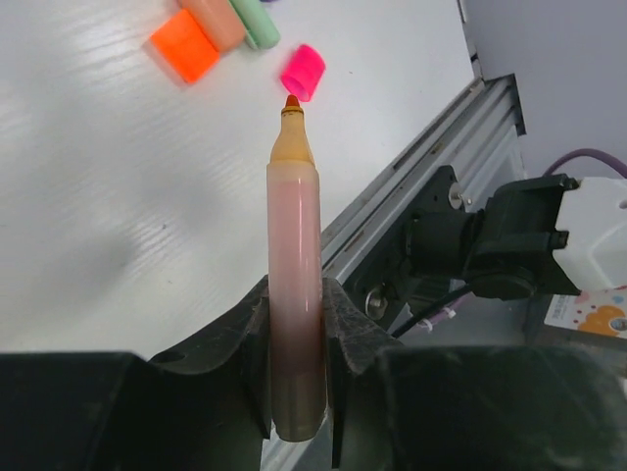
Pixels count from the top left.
The camera sees the peach-pink pen at x=294, y=235 at a depth of 113 mm.
In the comparison between the orange cap at x=185, y=45 and the pink cap at x=303, y=72, the closer to the camera is the orange cap.
Looking through the camera, the spot at x=214, y=18 is about 211 mm away.
The image puts the spot at x=585, y=208 at a depth of 244 mm.
